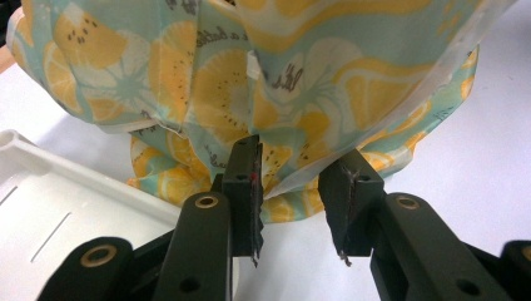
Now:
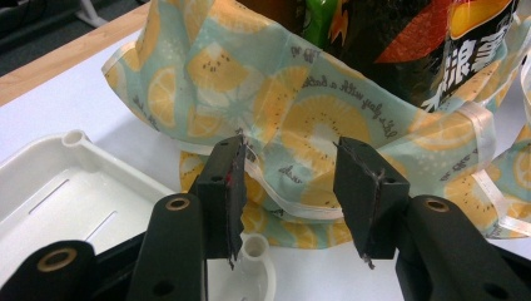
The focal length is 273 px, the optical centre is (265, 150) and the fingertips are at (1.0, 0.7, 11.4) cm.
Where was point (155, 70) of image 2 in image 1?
[43, 45]
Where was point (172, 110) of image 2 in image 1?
[74, 93]
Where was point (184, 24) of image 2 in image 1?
out of view
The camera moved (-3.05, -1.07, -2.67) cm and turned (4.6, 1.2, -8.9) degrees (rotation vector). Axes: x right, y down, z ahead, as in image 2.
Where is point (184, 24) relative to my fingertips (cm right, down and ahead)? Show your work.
Match in image 1: out of view, so can't triangulate
Depth by eye ≈ 14.0 cm
Right of the camera = (x − centre x) × depth ÷ focal length = (184 − 265) × 14.0 ÷ 273 = -4.2 cm
Down from the camera = (y − centre y) × depth ÷ focal length = (24 − 150) × 14.0 ÷ 273 = -6.5 cm
From the fingertips = (right, down, depth) − fingertips = (-4.2, -6.5, 14.0) − (1.0, 0.7, 11.4) = (-5.2, -7.2, 2.6) cm
Is that point where the fingertips would close? no
